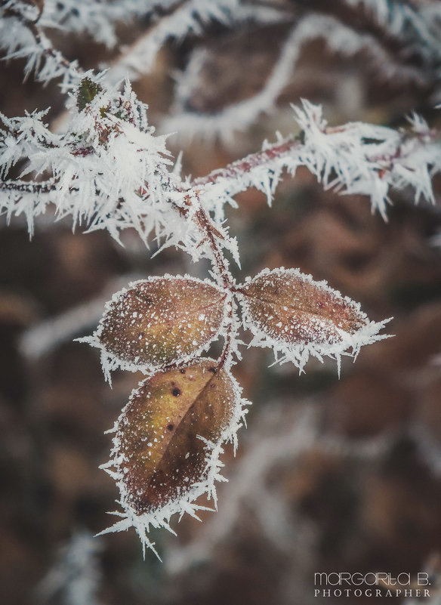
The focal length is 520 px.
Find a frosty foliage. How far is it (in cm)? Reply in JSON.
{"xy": [303, 317], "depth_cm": 7.8}
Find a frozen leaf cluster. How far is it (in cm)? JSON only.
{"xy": [204, 386], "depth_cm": 7.8}
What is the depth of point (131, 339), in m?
0.078
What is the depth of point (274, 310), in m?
0.080
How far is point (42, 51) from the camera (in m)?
0.104
